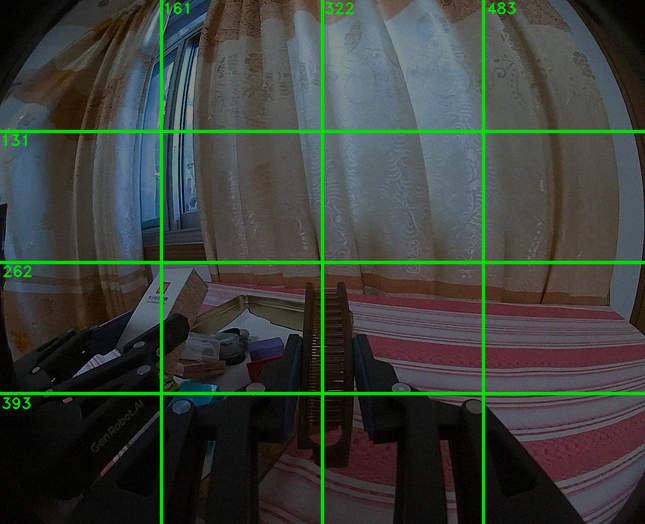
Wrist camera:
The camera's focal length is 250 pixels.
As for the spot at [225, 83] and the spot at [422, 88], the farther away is the spot at [225, 83].
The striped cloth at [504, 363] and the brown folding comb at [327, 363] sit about 11 inches from each other.
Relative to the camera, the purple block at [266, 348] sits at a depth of 10 inches.
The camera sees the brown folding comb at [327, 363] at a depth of 4 inches.
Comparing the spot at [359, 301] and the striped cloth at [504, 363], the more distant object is the spot at [359, 301].
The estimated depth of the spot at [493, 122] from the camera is 13 inches.
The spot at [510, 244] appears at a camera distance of 16 inches.
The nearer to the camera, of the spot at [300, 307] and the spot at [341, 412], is the spot at [341, 412].
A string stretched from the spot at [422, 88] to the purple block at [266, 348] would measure 21 inches.
